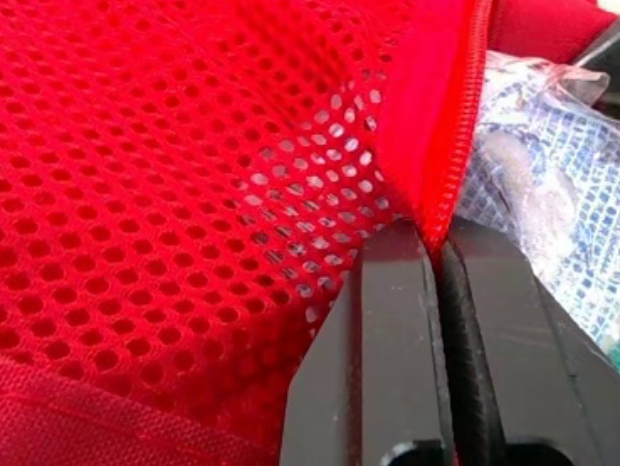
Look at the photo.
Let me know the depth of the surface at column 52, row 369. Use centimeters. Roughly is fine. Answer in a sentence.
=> From the viewpoint of this photo, the surface at column 52, row 369 is 9 cm away.
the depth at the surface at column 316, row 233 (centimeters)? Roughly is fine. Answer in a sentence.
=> The depth of the surface at column 316, row 233 is 11 cm.
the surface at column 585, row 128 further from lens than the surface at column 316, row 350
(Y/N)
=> Y.
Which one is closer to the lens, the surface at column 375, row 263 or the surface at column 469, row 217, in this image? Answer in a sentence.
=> Of the surface at column 375, row 263 and the surface at column 469, row 217, the one in front from the camera's view is the surface at column 375, row 263.
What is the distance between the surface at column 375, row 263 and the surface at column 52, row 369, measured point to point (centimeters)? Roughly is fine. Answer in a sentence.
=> Measured point to point, the surface at column 375, row 263 and the surface at column 52, row 369 are 4 cm apart.
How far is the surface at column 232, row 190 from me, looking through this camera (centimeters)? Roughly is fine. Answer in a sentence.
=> The range from the camera to the surface at column 232, row 190 is 11 cm.
